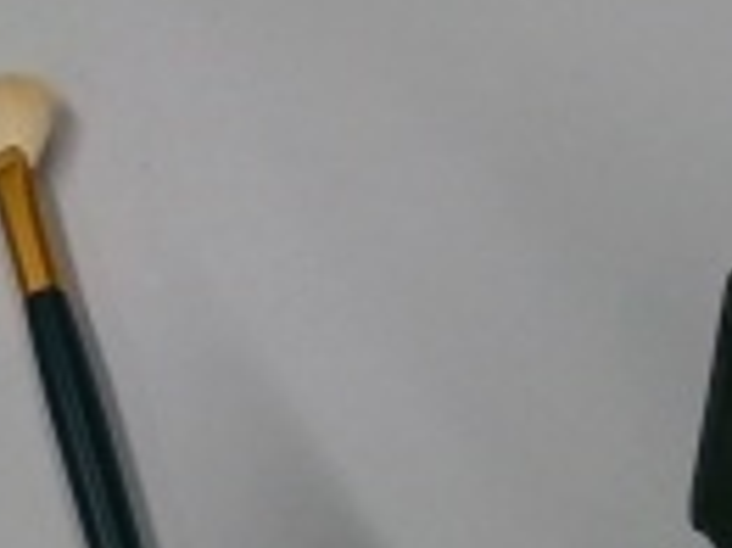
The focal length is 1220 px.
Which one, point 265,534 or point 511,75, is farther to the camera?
point 511,75

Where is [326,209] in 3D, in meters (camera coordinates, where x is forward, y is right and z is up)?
(0.201, -0.007, 0.011)

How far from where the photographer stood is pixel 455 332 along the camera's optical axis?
0.184 m

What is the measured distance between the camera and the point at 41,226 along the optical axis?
0.650 ft

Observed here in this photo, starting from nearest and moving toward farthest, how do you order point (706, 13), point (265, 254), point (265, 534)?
point (265, 534) → point (265, 254) → point (706, 13)

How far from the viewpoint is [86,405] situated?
0.580ft

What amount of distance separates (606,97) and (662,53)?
0.014 m

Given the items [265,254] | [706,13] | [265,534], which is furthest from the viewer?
[706,13]

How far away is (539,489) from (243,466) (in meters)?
0.041

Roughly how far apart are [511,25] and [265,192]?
0.056m

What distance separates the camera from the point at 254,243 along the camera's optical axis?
0.199 metres

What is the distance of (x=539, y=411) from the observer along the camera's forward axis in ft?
0.572

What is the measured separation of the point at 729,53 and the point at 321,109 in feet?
0.224

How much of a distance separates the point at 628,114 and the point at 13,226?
103mm

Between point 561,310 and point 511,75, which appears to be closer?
point 561,310

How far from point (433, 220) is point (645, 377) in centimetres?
4.2

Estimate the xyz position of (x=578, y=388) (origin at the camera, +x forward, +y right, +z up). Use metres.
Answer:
(0.176, 0.029, -0.016)

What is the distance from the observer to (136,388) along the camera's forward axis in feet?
0.603

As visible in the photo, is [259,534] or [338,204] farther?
[338,204]

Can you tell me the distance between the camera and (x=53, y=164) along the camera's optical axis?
216 mm

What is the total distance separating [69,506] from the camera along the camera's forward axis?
0.173 metres

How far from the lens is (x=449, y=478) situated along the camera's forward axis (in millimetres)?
169

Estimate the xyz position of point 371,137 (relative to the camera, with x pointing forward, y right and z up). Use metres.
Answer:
(0.210, 0.000, 0.023)
